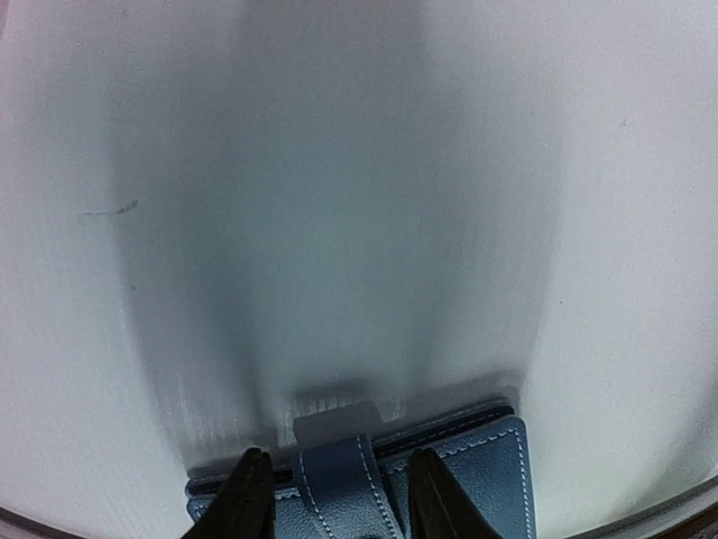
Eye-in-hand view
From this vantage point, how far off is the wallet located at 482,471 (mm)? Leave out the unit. 94
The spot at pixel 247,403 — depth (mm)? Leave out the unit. 97
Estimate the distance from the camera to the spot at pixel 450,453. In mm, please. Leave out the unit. 94
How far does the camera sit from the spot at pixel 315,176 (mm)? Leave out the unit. 80
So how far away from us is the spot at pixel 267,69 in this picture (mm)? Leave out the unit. 72
